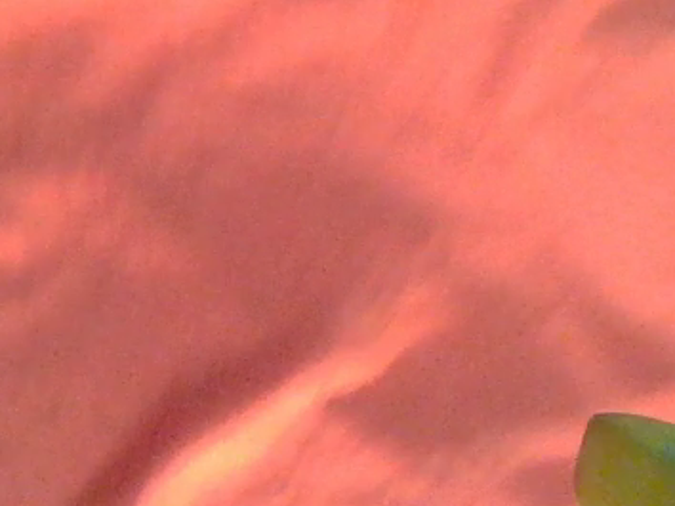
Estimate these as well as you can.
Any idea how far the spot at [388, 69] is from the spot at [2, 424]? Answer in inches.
6.0 inches.
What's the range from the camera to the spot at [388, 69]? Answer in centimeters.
21.7 centimeters.
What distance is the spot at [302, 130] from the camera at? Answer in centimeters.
21.4 centimeters.
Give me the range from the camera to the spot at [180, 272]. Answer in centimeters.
21.3 centimeters.
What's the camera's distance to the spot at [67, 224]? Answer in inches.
8.0 inches.
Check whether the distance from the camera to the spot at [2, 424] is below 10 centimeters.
No.
